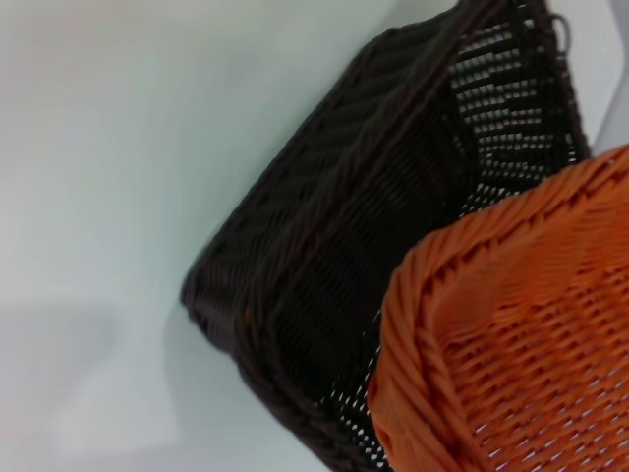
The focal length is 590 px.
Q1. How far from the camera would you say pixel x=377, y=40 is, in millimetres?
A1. approx. 386 mm

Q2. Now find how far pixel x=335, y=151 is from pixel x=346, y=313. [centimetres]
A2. approx. 13.3 cm

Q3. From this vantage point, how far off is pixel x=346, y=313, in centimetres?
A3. approx. 39.8 cm

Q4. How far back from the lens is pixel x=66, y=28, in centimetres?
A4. approx. 27.0 cm

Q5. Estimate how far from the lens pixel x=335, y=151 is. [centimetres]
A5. approx. 30.5 cm

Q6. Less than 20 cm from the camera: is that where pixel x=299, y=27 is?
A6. no

